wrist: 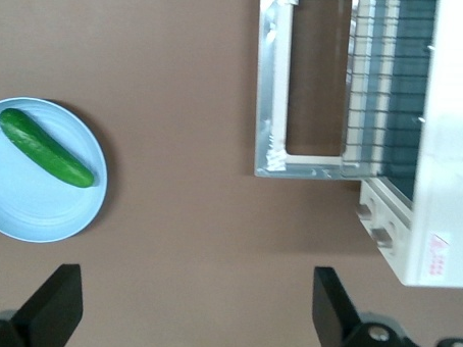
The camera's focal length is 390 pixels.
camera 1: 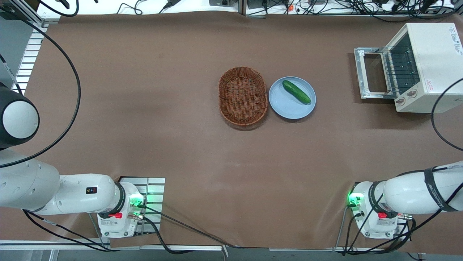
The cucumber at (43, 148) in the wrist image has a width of 4.2 centimetres.
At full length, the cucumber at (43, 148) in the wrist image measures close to 15.7 centimetres.
